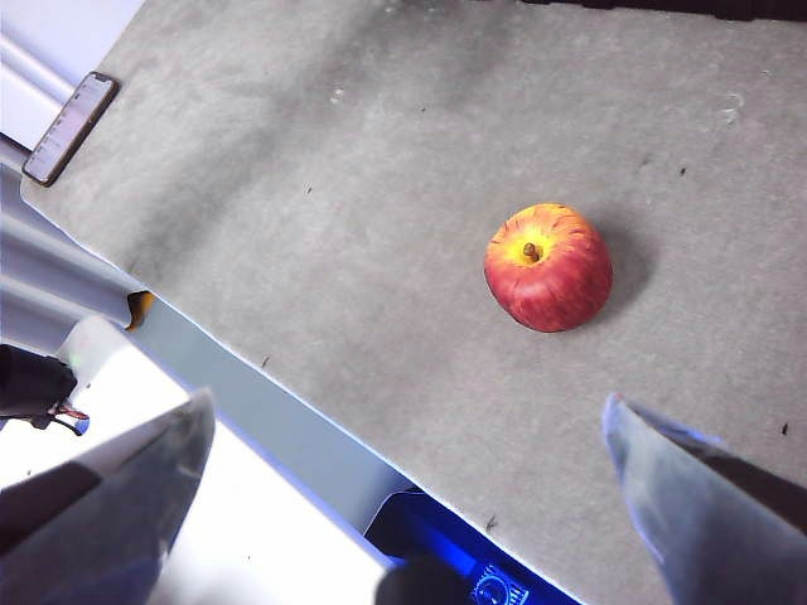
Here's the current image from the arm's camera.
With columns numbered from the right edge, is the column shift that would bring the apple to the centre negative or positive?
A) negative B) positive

B

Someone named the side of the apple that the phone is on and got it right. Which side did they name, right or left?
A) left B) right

A

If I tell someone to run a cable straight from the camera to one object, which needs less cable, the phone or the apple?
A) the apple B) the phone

A

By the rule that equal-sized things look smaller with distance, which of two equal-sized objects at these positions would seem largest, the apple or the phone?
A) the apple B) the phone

A

